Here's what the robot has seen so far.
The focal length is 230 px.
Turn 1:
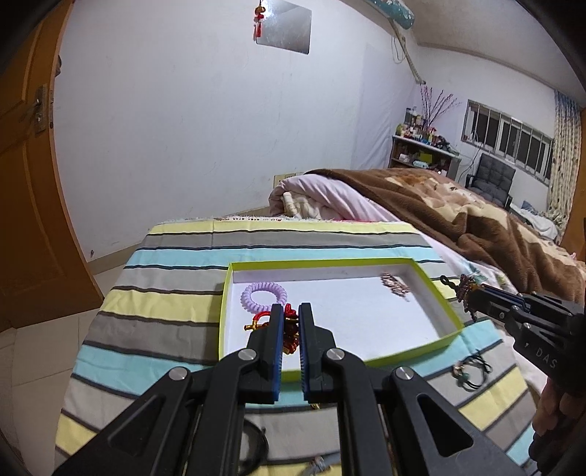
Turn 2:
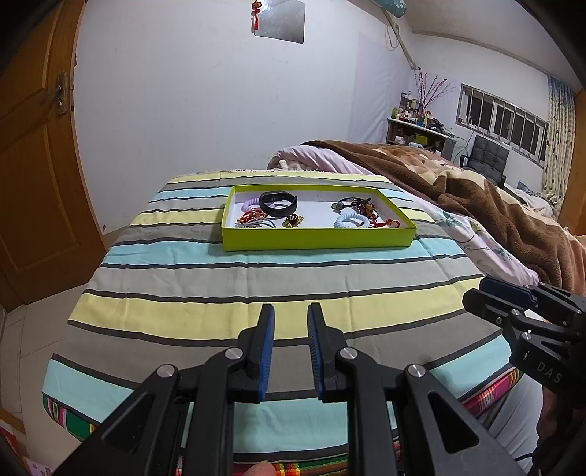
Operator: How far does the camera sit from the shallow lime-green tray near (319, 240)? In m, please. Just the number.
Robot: 0.29
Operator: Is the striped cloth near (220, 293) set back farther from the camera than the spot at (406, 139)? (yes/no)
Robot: no
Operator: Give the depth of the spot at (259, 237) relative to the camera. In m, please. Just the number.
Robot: 0.27
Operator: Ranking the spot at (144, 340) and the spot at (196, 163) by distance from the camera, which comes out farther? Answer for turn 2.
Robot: spot at (196, 163)
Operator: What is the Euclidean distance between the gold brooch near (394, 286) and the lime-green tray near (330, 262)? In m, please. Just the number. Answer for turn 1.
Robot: 0.11
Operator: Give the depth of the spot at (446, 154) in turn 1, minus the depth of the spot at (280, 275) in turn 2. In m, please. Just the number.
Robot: 1.40
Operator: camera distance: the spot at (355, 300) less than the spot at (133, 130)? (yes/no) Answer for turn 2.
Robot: yes
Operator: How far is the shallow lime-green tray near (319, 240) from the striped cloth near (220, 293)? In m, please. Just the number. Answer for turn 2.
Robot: 0.14
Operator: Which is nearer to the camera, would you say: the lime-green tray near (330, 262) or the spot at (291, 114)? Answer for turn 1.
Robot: lime-green tray near (330, 262)
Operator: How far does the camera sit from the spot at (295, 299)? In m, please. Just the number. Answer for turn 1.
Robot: 0.28
